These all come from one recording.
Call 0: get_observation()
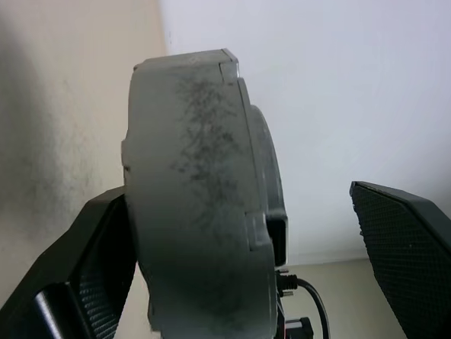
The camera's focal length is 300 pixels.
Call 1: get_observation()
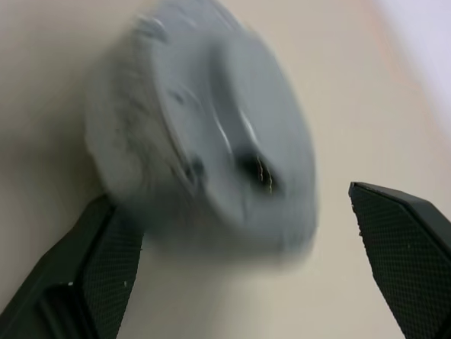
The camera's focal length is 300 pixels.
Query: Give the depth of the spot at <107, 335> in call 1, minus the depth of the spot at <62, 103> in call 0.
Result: -0.129 metres
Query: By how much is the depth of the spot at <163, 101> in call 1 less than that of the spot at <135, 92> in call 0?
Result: 0.024 metres
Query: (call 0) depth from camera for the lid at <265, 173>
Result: 0.074 metres
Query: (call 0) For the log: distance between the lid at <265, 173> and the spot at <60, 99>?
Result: 0.174 metres
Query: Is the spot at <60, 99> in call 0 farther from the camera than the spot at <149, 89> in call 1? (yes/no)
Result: yes
